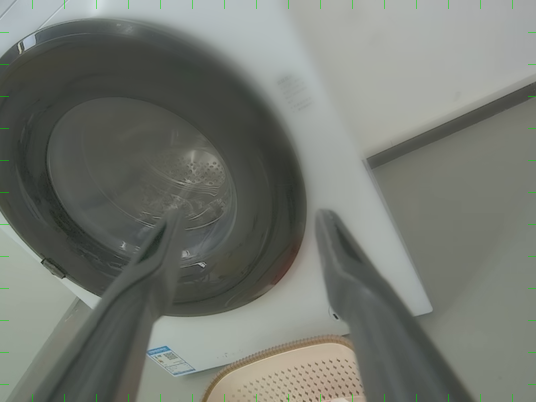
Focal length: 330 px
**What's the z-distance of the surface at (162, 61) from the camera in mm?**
Approx. 354 mm

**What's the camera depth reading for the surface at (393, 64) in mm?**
Approx. 940 mm

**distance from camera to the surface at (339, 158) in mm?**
Approx. 457 mm

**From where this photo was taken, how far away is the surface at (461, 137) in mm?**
Approx. 1015 mm

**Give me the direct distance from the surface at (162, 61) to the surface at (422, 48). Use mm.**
Approx. 813 mm

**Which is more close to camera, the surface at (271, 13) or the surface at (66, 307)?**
The surface at (271, 13)

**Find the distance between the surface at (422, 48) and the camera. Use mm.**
Approx. 915 mm

